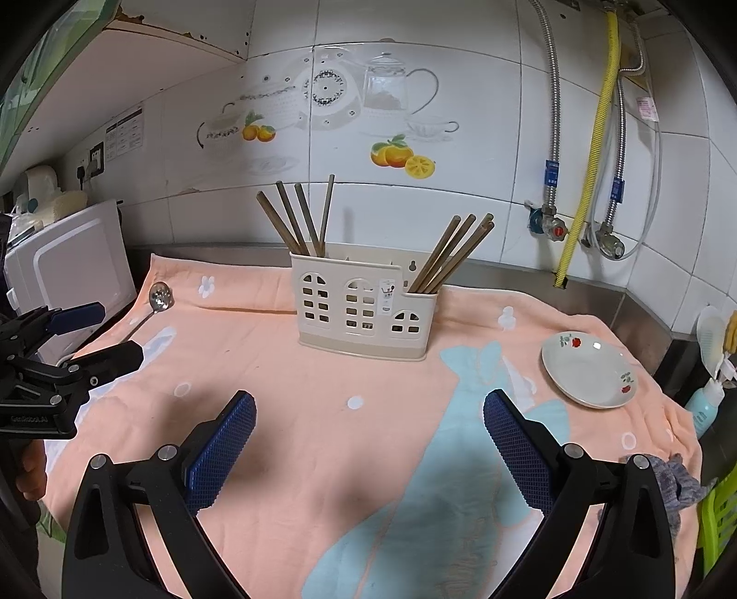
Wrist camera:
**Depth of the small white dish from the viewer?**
0.357m

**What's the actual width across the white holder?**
0.188m

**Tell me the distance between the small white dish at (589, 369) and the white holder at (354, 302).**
0.399m

